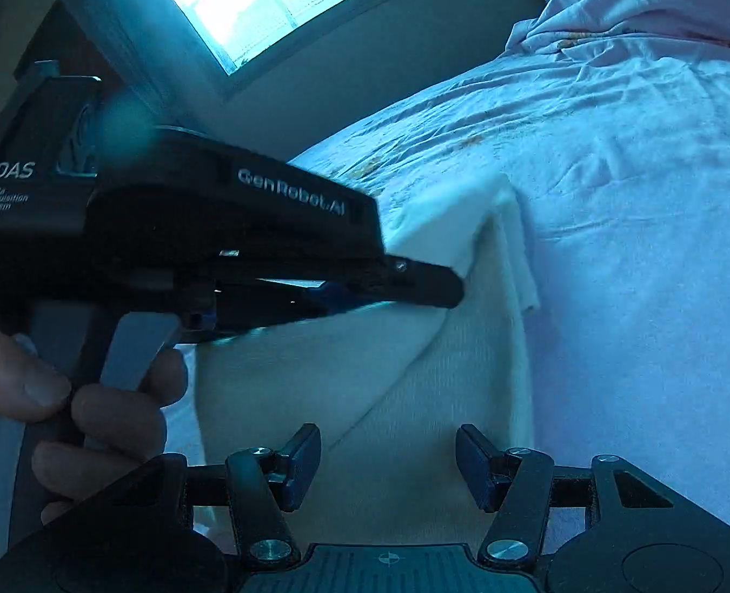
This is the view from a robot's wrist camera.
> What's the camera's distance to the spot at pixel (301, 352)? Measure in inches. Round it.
7 in.
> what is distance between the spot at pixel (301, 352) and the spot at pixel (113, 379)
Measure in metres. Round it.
0.08 m.
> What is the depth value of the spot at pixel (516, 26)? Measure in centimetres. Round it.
80 cm.
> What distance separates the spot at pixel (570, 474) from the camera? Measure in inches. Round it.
3 in.
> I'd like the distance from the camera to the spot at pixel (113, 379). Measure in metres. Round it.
0.11 m.
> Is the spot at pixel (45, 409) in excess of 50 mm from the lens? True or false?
True.
